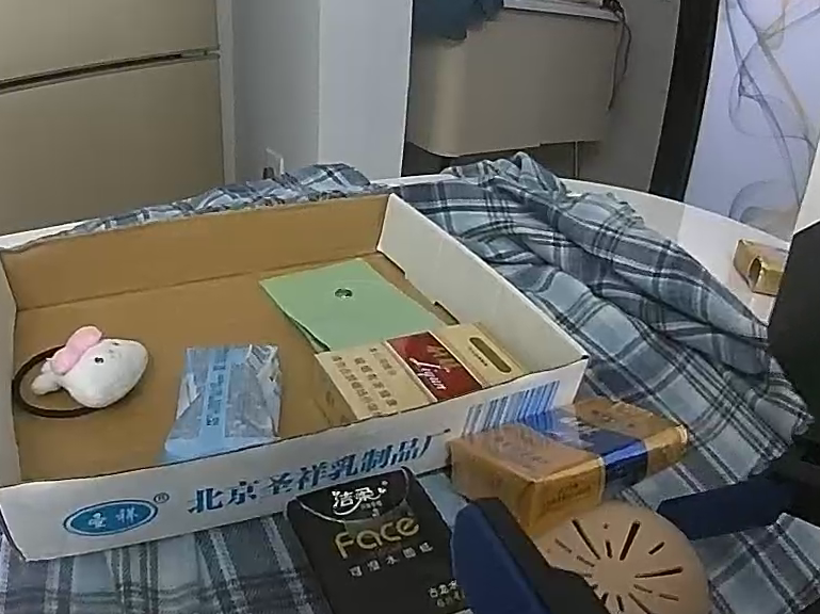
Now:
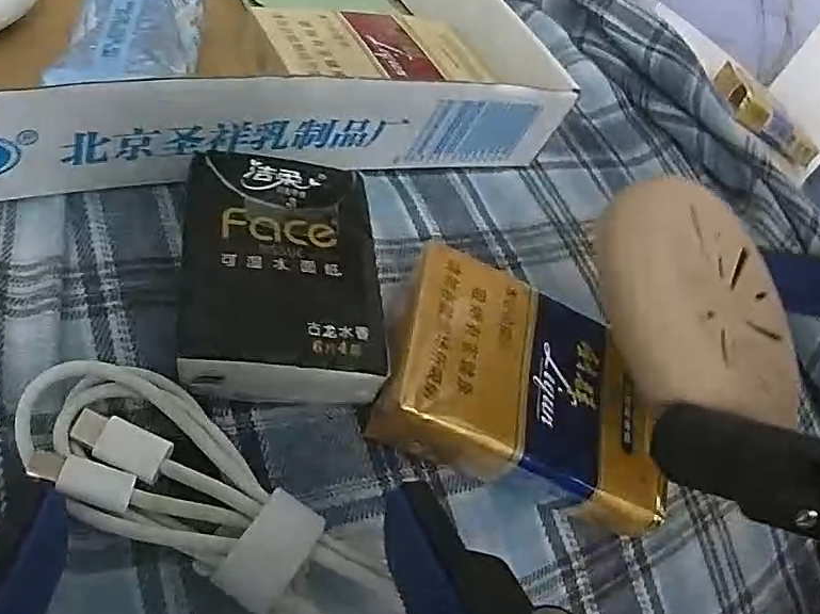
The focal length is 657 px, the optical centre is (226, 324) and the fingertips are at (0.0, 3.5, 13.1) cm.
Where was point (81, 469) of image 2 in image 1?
out of view
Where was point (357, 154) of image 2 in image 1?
[414, 463]
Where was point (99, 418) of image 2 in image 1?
out of view
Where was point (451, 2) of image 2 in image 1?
[477, 303]
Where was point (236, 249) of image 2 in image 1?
[357, 562]
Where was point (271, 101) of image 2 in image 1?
[339, 444]
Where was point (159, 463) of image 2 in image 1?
out of view
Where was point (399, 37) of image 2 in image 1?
[436, 352]
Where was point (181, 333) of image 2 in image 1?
out of view
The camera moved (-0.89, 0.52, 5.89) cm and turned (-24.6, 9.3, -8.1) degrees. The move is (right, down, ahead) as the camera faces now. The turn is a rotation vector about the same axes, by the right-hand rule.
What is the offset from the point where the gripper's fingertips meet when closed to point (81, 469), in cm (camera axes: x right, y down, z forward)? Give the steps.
In image 1: out of view, so can't triangulate
Depth ≈ 12.7 cm
Right of the camera = (x − centre x) × depth / focal length = (81 − 226) × 12.7 / 657 = -2.8 cm
Down from the camera = (y − centre y) × depth / focal length = (469 − 324) × 12.7 / 657 = 2.8 cm
From the fingertips = (right, down, depth) − fingertips = (-2.8, 2.8, 12.7) − (0.0, 3.5, 13.1) = (-2.8, -0.7, -0.4) cm
Would the fingertips close on that exact spot? maybe
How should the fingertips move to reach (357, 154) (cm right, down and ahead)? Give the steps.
In image 1: (414, 463)
Lens distortion: too large to triangulate
Depth ≈ 19.5 cm
Right of the camera ≈ 4.1 cm
Down from the camera ≈ -5.3 cm
From the fingertips = (right, down, depth) − fingertips = (4.1, -5.3, 19.5) − (0.0, 3.5, 13.1) = (4.1, -8.8, 6.4) cm
Would the fingertips close on that exact spot? no
